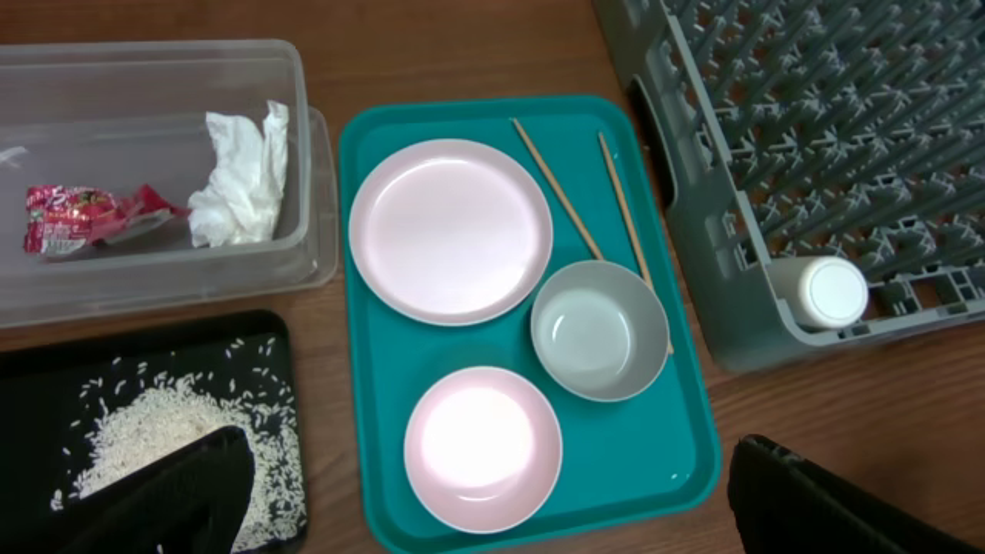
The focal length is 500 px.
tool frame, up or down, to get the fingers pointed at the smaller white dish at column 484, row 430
Down
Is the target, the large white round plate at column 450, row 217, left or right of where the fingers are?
Left
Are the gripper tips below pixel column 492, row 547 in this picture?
No
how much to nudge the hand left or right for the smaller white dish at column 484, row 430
Left: 8mm
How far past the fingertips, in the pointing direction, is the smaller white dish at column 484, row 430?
248mm
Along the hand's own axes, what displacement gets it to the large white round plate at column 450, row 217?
Left: 43mm, down: 86mm, forward: 385mm
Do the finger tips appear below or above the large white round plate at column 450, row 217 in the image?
Below
